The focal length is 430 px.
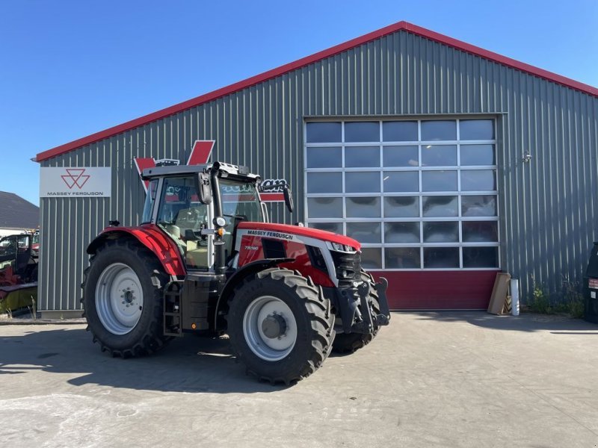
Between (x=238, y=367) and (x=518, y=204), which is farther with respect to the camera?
(x=518, y=204)

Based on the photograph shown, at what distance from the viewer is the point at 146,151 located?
964 cm

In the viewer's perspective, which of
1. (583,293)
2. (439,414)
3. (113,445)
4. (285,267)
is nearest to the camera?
(113,445)

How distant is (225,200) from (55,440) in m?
3.35

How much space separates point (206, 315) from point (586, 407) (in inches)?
166

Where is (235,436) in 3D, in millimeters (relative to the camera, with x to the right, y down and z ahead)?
(-536, 1784, 3594)

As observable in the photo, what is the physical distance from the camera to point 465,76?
31.5 feet

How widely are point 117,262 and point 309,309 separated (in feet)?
10.1

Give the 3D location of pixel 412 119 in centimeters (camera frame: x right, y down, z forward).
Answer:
(261, -241, 988)

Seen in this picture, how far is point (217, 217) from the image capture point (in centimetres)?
548

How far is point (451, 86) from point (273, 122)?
4070 mm

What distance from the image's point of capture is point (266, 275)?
4.90 m

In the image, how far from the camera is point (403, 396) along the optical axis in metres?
4.54

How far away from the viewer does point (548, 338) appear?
7.21m

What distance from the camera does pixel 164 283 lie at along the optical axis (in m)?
5.69

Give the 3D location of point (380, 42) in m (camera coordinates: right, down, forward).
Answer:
(1.85, -4.12, 9.70)

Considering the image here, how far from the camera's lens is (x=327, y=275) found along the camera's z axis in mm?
5211

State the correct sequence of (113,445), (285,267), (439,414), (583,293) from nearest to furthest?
(113,445) < (439,414) < (285,267) < (583,293)

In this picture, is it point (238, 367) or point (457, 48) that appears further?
point (457, 48)

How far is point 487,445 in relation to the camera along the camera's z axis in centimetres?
345

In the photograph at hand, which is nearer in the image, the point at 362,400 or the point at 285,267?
the point at 362,400

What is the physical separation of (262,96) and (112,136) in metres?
3.49

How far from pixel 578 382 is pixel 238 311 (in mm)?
4059
